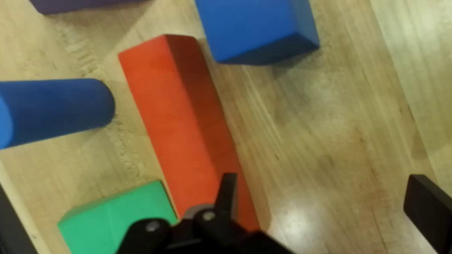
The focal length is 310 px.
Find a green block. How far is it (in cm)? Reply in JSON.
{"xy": [116, 226], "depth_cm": 22.1}
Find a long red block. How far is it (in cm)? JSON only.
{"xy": [177, 126], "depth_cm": 18.8}
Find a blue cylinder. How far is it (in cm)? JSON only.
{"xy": [56, 110], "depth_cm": 19.2}
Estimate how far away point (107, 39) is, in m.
0.226
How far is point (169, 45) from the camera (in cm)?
17.8
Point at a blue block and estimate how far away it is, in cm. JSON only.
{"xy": [253, 29], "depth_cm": 12.5}
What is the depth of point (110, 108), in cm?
23.7
